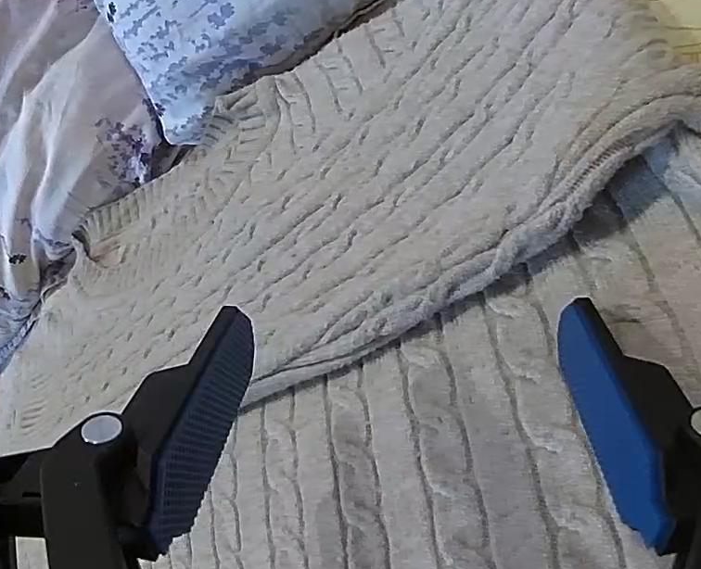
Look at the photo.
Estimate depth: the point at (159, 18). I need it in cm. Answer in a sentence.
The point at (159, 18) has a depth from the camera of 28.1 cm.
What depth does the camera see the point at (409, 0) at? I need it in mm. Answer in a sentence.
The point at (409, 0) lies at roughly 234 mm from the camera.
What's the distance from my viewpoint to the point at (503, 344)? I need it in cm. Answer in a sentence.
The camera sees the point at (503, 344) at a depth of 13.2 cm.
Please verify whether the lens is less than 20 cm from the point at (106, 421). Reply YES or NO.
YES
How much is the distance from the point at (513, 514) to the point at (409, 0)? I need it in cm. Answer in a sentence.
The distance separating the point at (513, 514) and the point at (409, 0) is roughly 21.7 cm.
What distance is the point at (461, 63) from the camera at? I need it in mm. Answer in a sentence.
From the viewpoint of this photo, the point at (461, 63) is 188 mm away.
